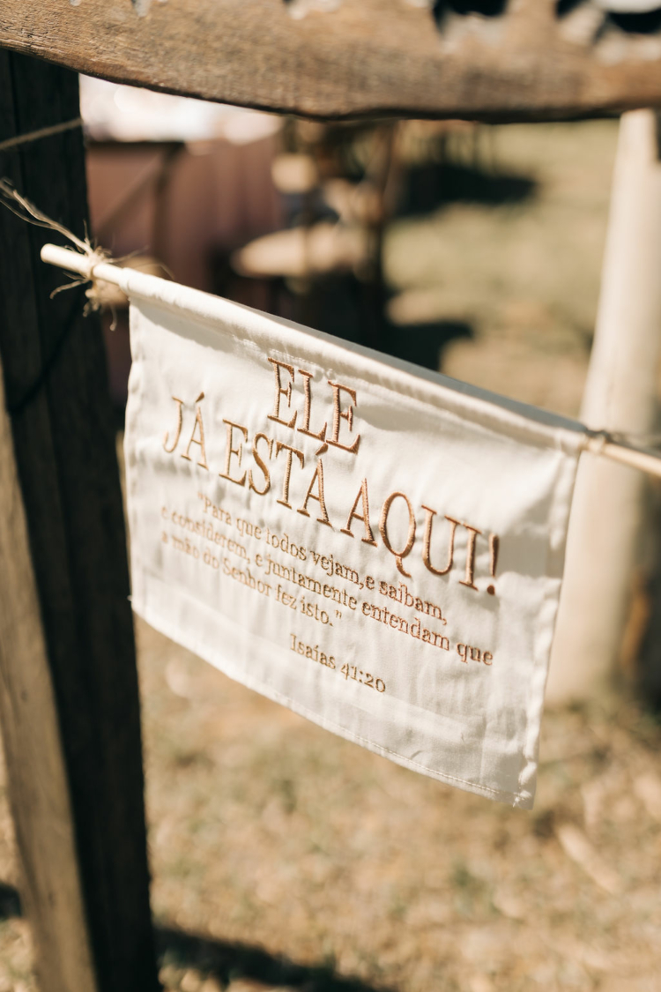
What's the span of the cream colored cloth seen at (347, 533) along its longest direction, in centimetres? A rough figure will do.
42 centimeters

